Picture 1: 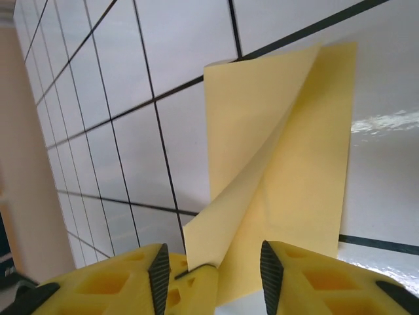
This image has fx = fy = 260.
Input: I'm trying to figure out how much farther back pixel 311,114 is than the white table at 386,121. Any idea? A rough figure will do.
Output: 2 cm
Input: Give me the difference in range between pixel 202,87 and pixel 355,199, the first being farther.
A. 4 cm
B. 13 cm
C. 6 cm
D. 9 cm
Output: C
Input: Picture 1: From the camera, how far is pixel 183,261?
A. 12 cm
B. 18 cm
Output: B
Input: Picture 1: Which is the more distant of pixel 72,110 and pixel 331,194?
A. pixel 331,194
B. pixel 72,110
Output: B
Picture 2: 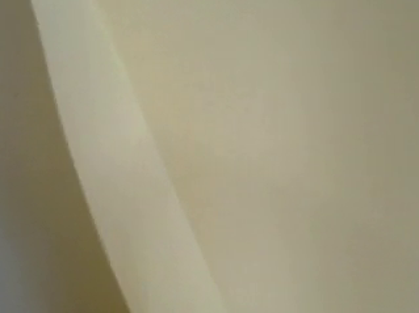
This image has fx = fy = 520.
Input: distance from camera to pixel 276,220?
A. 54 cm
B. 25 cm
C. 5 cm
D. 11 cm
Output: D
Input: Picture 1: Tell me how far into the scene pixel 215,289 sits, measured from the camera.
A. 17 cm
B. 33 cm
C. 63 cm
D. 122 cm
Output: A
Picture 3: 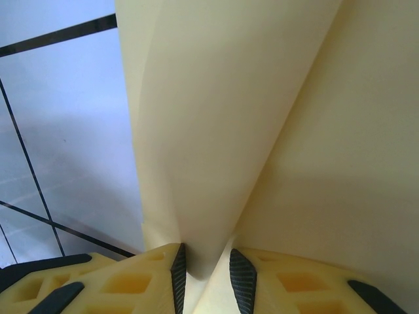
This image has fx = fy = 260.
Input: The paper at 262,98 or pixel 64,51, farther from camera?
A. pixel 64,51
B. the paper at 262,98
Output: A
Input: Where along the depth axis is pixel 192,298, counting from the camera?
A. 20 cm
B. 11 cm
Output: B
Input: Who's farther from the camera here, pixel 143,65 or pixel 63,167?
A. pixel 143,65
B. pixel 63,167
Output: B
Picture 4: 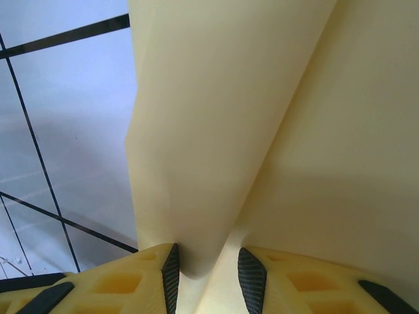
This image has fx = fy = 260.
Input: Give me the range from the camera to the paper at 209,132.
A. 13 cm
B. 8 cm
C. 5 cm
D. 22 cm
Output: B
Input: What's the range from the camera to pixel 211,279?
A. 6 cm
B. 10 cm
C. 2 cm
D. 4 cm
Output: B
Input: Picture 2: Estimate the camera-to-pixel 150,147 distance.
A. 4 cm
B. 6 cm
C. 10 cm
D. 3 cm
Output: C
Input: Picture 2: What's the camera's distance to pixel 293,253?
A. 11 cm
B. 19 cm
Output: A
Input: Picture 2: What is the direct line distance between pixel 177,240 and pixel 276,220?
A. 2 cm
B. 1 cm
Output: A
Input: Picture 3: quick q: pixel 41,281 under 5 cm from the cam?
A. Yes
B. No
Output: B
